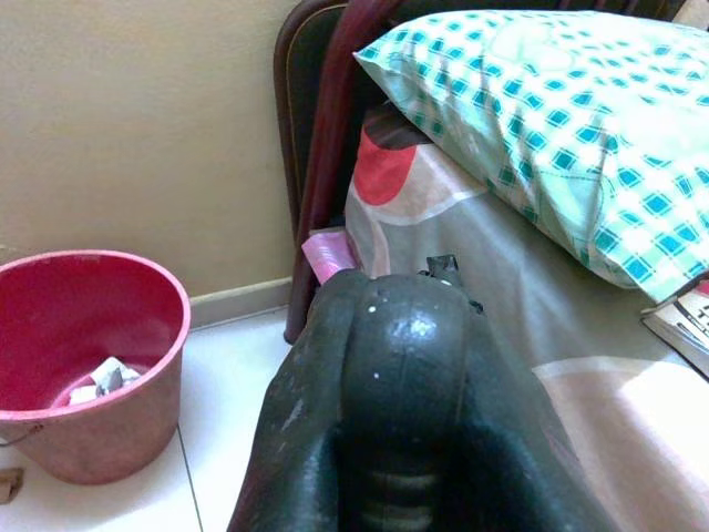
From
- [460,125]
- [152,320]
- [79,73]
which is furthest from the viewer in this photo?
[152,320]

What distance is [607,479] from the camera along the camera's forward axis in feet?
1.134

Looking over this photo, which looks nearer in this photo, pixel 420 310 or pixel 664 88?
pixel 420 310

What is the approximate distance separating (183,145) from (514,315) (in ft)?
1.678

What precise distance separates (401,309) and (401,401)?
1.2 centimetres

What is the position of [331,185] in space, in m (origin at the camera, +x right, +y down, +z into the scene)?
(-0.038, -0.108, 0.650)

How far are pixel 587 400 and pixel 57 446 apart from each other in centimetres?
60.9

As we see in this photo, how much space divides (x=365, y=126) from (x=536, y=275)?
0.284 metres

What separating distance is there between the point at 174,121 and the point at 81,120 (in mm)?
112

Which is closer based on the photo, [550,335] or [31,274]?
[550,335]

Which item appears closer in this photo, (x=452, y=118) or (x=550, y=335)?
(x=550, y=335)

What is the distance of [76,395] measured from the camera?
724 millimetres

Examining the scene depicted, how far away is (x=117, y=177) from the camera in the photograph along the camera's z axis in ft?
2.099

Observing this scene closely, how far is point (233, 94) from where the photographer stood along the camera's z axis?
627 mm

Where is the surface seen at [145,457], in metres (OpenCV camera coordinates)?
(-0.328, 0.304, 0.690)

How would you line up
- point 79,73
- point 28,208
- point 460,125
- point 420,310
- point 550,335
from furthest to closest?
point 28,208
point 79,73
point 460,125
point 550,335
point 420,310

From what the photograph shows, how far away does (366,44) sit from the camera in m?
0.521

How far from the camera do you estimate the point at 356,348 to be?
0.061 metres

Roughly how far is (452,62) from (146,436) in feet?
2.104

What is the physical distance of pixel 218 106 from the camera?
0.630 metres

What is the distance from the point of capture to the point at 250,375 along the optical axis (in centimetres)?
82.5

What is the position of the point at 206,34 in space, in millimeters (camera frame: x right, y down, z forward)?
(-191, -284, 563)

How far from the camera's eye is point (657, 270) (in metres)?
0.296
